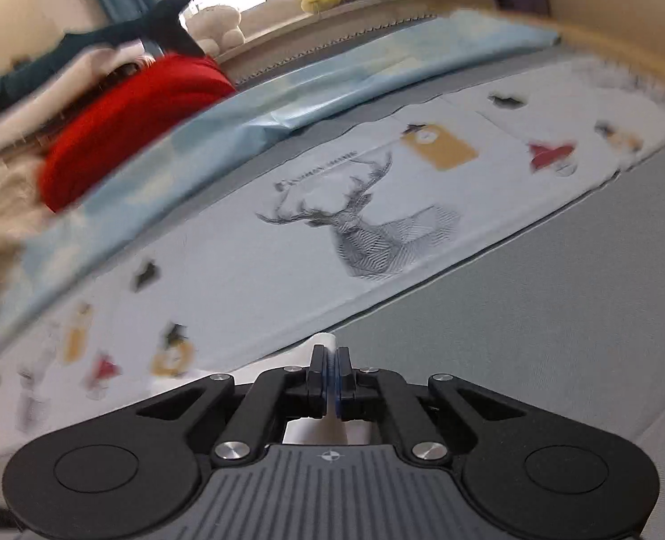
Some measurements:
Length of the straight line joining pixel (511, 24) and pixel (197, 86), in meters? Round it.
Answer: 0.78 m.
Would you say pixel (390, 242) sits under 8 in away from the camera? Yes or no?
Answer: No.
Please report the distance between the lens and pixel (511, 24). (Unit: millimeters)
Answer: 580 mm.
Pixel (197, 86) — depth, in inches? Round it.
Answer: 25 in.
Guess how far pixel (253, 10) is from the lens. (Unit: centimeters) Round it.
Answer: 147 cm.
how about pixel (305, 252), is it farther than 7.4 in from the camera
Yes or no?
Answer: Yes.
